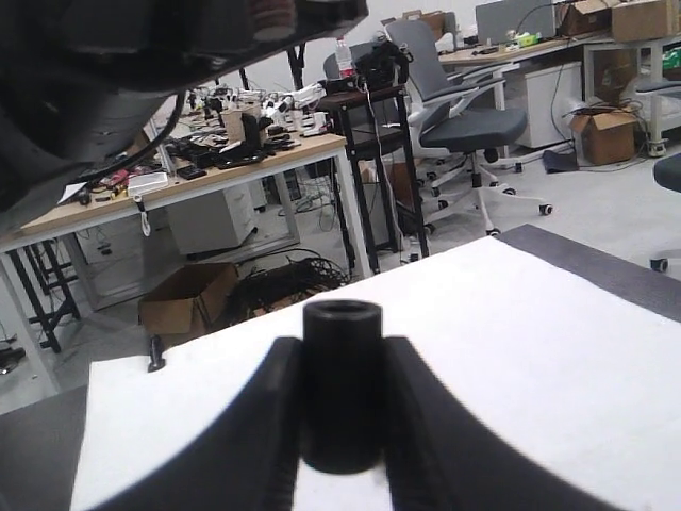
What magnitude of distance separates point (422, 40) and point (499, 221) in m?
0.985

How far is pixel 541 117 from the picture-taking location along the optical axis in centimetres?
344.2

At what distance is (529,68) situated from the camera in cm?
338.3

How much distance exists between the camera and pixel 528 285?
25.79 inches

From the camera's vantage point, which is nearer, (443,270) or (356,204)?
(443,270)

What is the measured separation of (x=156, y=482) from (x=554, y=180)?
3250 mm

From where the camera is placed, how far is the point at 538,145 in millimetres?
3510

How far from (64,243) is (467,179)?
7.492 feet

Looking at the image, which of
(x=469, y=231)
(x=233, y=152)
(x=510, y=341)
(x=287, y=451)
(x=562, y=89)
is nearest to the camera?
(x=287, y=451)

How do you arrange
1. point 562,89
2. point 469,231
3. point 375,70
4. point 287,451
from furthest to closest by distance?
point 562,89 → point 469,231 → point 375,70 → point 287,451

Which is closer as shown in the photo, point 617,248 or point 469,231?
point 617,248

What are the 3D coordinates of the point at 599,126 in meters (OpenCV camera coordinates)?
(1.473, -0.601, 3.000)

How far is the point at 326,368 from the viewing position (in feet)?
0.345

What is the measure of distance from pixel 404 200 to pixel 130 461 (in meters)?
2.243

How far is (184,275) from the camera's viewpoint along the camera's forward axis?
7.481 feet

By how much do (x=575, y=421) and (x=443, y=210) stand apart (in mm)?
2458

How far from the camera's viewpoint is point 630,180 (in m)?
2.794

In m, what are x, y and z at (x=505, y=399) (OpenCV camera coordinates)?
(0.150, 0.153, 0.477)

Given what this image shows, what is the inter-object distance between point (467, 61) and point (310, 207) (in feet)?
4.577

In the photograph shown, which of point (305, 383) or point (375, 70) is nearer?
point (305, 383)

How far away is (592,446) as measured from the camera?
1.345 ft

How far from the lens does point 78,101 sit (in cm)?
17.6

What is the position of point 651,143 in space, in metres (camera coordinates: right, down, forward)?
(1.770, -0.504, 3.002)
